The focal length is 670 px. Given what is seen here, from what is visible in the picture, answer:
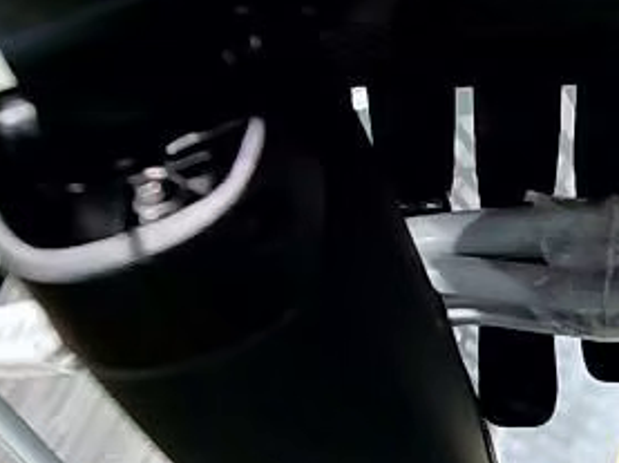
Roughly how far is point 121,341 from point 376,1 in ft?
0.110

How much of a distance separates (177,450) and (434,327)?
0.087 feet

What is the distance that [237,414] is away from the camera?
61 mm

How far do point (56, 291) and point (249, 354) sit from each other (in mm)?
15

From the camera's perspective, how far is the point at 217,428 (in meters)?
0.062

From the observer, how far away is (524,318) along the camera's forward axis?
0.084 meters

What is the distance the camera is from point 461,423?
0.069 m

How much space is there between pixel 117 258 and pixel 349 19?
0.086ft

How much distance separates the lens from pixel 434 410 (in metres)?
0.066

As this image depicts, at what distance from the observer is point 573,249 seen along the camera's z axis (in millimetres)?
80

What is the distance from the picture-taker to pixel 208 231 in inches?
2.05

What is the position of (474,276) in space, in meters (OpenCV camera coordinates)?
(0.022, 0.006, 0.087)

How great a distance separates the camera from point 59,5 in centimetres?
5.8

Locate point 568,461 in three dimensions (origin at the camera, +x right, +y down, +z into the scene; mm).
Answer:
(145, 130, 352)

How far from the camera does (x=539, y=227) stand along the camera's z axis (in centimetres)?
8.2

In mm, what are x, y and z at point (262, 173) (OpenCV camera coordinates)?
(-3, -4, 53)

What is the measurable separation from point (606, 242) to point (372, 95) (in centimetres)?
4.3
